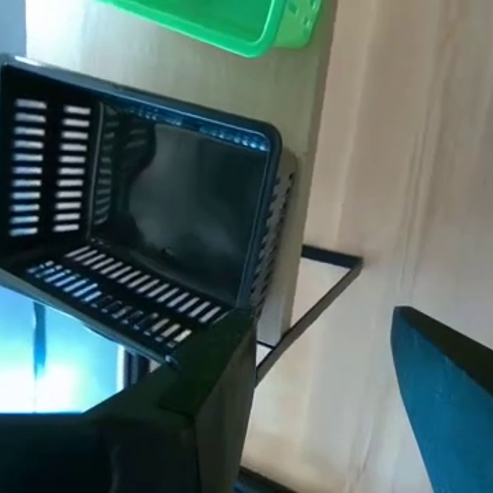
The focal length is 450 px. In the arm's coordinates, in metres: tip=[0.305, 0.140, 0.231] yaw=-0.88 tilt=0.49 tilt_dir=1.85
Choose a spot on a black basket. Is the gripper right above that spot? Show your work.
Black basket: pixel (137, 206)
Spot straight below the gripper: (453, 227)
Gap right in the picture ≈ -0.159 m
Gap up in the picture ≈ 0.021 m
Picture right, in the arm's axes = (cos(yaw), sin(yaw)) = (cos(-0.88), sin(-0.88)) = (0.637, -0.771)
Picture up, in the arm's axes = (-sin(yaw), cos(yaw)) = (0.771, 0.637)
Move = gap right × picture right + gap up × picture up = -0.159 × (0.637, -0.771) + 0.021 × (0.771, 0.637) = (-0.085, 0.136) m
Target = tip + move = (0.305, 0.140) + (-0.085, 0.136) = (0.220, 0.276) m
Distance to move = √((-0.085)² + 0.136²) = 0.160 m
Lined up (within 0.02 m)? 0.160 ≥ 0.02, so no
